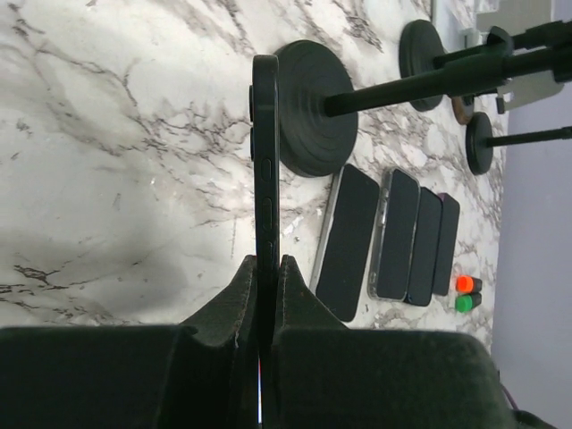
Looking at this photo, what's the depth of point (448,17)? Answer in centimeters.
51.0 centimeters or so.

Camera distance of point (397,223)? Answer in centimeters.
I'd estimate 39.9 centimeters.

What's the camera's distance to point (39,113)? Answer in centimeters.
That's 16.6 centimeters.

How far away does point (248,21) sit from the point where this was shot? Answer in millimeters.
Somewhere near 254 millimeters.

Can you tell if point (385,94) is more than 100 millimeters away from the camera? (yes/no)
Yes.

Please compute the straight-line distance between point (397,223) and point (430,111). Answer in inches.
Approximately 7.6 inches.

